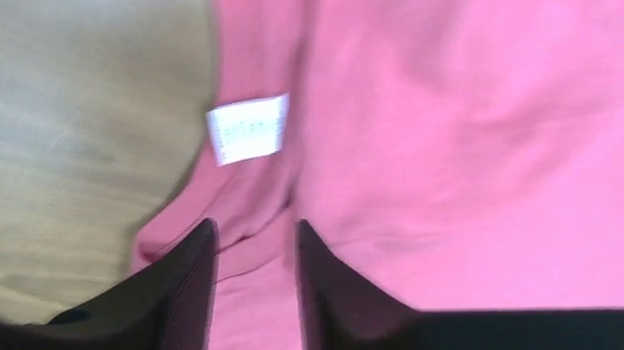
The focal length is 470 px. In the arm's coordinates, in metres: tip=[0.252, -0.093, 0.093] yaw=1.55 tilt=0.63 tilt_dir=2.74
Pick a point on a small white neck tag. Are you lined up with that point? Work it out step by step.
Small white neck tag: at (244, 128)
Going straight down, the gripper lands at: (219, 169)
Gap right in the picture ≈ 0.011 m
Gap up in the picture ≈ 0.019 m
Picture right, in the arm's axes = (cos(yaw), sin(yaw)) = (cos(1.55), sin(1.55)) = (0.021, 1.000)
Picture up, in the arm's axes = (-sin(yaw), cos(yaw)) = (-1.000, 0.021)
Move = gap right * picture right + gap up * picture up = 0.011 * (0.021, 1.000) + 0.019 * (-1.000, 0.021) = (-0.019, 0.011) m
Target = tip + move = (0.252, -0.093) + (-0.019, 0.011) = (0.233, -0.082) m
Distance to move = sqrt((-0.019)^2 + 0.011^2) = 0.022 m
Lined up (within 0.02 m)? 0.022 >= 0.02, so no
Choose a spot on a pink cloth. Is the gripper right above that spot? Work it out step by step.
Pink cloth: at (452, 31)
Going straight down, the gripper lands at: (219, 169)
Gap right in the picture ≈ 0.109 m
Gap up in the picture ≈ 0.062 m
Picture right, in the arm's axes = (cos(yaw), sin(yaw)) = (cos(1.55), sin(1.55)) = (0.021, 1.000)
Picture up, in the arm's axes = (-sin(yaw), cos(yaw)) = (-1.000, 0.021)
Move = gap right * picture right + gap up * picture up = 0.109 * (0.021, 1.000) + 0.062 * (-1.000, 0.021) = (-0.060, 0.110) m
Target = tip + move = (0.252, -0.093) + (-0.060, 0.110) = (0.192, 0.017) m
Distance to move = sqrt((-0.060)^2 + 0.110^2) = 0.125 m
Lined up (within 0.02 m)? 0.125 >= 0.02, so no
